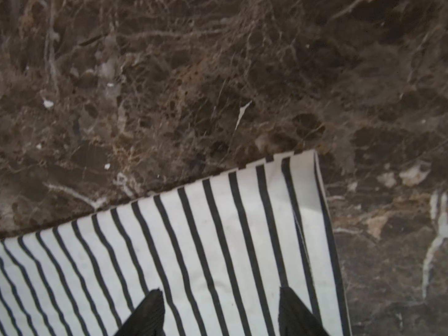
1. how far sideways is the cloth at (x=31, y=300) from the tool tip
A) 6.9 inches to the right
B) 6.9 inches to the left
B
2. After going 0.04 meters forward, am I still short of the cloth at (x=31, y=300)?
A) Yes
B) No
A
